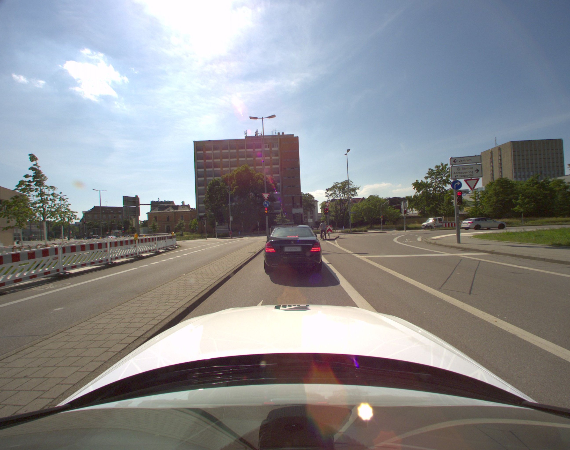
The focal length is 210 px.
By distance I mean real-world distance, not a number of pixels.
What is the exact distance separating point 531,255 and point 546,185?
81736 millimetres

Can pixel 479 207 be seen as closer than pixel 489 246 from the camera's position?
No

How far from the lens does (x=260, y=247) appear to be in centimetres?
1357

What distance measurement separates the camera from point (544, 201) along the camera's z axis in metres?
56.5

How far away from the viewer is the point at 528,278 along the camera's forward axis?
5.54 m

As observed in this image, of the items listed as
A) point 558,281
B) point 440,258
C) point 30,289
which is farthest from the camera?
point 440,258

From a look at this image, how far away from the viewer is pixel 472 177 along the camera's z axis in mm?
12702

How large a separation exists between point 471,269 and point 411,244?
26.4ft

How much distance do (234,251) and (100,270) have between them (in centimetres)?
600

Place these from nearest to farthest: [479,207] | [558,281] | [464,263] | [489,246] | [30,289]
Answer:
[558,281] < [30,289] < [464,263] < [489,246] < [479,207]

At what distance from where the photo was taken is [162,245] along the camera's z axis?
15.4m

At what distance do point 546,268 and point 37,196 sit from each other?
74.1 feet

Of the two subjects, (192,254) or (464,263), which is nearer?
(464,263)

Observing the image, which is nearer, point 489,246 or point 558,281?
point 558,281

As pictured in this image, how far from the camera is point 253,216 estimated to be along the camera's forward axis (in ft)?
193

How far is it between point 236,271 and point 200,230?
7396 cm

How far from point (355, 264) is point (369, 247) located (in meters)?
6.37

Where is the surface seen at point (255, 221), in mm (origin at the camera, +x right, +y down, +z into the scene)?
(-9385, -734, 59268)

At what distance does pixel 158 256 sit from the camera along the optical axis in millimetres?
12681

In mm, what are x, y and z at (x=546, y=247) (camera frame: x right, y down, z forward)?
(11761, 1050, 9738)

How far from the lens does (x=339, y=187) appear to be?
74.6 m

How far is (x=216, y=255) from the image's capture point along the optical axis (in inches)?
445

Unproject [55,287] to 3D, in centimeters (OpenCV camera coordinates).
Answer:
(-691, 185, 632)
